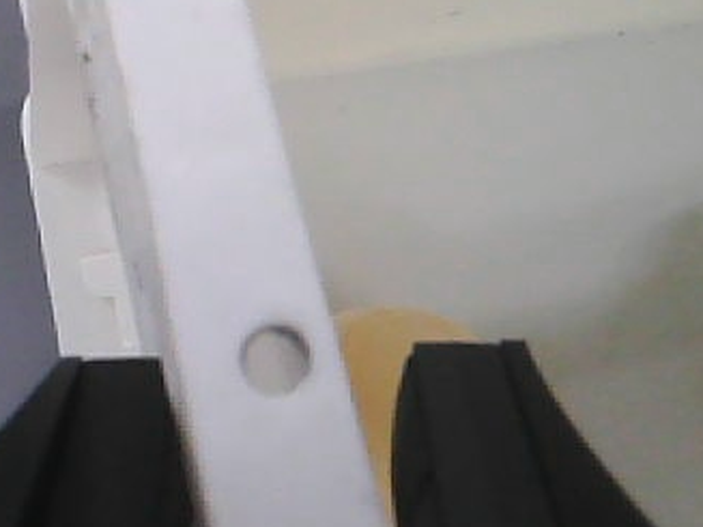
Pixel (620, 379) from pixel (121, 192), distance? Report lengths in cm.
Approx. 26.7 cm.
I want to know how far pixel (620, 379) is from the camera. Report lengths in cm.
Approx. 35.8 cm.
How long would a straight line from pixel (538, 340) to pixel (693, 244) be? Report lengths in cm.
Approx. 7.1 cm.
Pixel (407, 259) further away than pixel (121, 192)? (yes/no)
Yes.
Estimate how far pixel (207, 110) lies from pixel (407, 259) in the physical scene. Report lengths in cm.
Approx. 24.7 cm.
